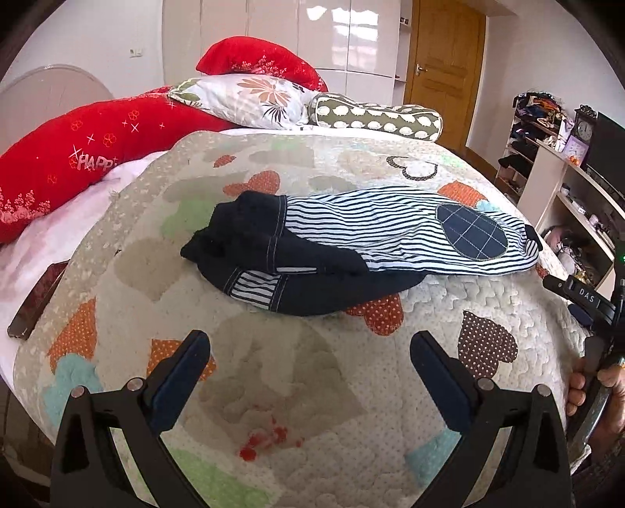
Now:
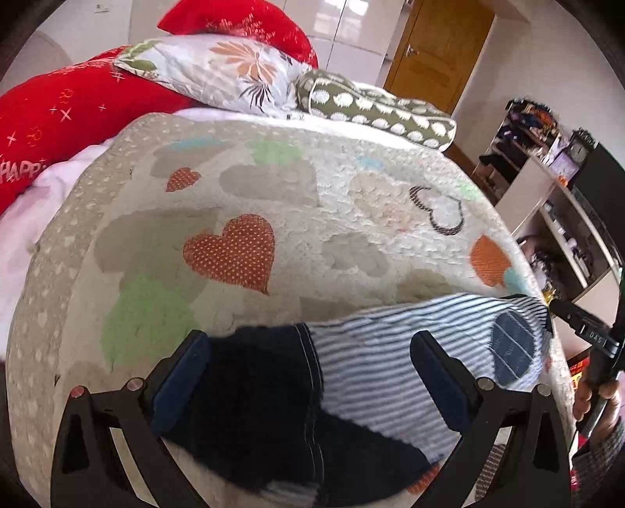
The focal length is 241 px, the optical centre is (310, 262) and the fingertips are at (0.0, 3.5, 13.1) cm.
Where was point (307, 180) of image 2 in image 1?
[307, 156]
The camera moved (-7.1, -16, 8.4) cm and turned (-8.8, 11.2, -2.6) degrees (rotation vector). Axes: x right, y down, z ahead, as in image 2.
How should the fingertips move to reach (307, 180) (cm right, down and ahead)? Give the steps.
In image 1: (307, 156)
Lens distortion: too large to triangulate
Estimated depth ≈ 29.8 cm
Right of the camera ≈ -0.4 cm
Down from the camera ≈ -10.6 cm
From the fingertips = (right, down, depth) - fingertips = (-0.4, -10.6, 29.8) - (0.0, 3.5, 13.1) = (-0.4, -14.1, 16.7) cm
Is that point where the fingertips would close? no
